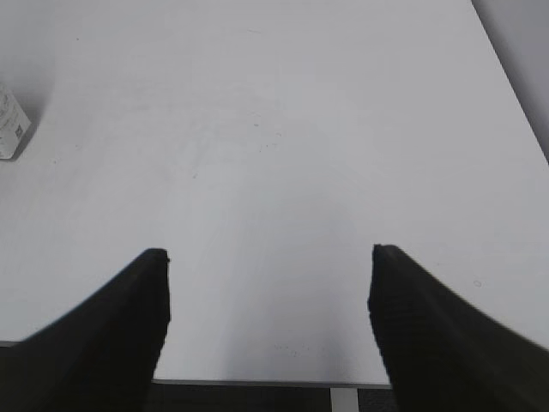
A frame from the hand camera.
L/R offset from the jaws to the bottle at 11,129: left 25.0 centimeters
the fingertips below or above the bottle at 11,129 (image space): below
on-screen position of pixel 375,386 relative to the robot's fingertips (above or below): below
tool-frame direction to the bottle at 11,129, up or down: down
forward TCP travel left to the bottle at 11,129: 31.2 centimeters
